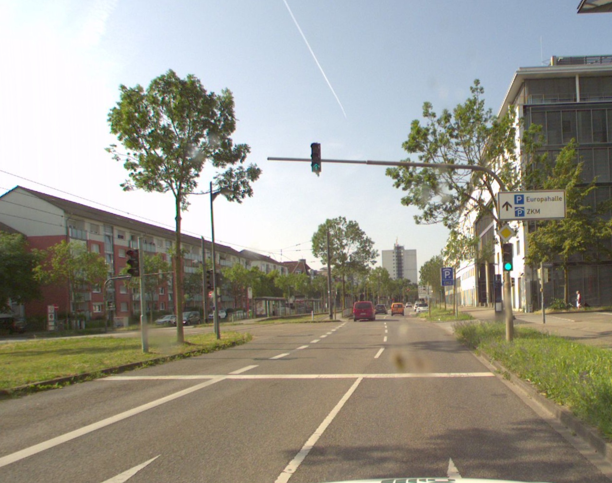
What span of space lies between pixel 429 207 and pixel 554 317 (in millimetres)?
18530

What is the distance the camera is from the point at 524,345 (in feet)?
35.2

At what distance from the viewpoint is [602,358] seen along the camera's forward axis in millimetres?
7691

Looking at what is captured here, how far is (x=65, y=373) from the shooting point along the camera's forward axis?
11.5m

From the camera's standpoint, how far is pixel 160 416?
22.9ft

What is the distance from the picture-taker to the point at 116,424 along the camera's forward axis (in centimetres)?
659

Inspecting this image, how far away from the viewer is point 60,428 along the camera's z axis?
21.6 feet

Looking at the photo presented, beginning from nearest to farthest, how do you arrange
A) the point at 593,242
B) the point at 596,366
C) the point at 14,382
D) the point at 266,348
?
1. the point at 596,366
2. the point at 14,382
3. the point at 266,348
4. the point at 593,242

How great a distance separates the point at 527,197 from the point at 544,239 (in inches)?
955

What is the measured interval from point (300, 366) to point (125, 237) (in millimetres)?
70850

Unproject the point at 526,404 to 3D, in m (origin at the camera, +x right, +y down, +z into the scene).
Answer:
(3.23, 2.33, 6.07)

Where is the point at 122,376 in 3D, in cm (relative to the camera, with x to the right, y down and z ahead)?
(-396, 307, 1139)

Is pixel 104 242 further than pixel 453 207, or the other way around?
pixel 104 242

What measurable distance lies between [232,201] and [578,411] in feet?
49.0

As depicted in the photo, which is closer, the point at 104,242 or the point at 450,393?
the point at 450,393

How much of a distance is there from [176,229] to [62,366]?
680cm

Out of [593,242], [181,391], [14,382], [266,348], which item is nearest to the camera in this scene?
[181,391]

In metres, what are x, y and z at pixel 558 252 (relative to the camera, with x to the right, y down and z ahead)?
(19.23, 0.59, 32.23)

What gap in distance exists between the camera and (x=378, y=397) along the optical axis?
7.29 meters

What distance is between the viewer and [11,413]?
7867mm

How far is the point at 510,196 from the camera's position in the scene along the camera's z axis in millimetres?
12859

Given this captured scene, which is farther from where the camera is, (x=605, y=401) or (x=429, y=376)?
(x=429, y=376)

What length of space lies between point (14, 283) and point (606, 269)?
176ft
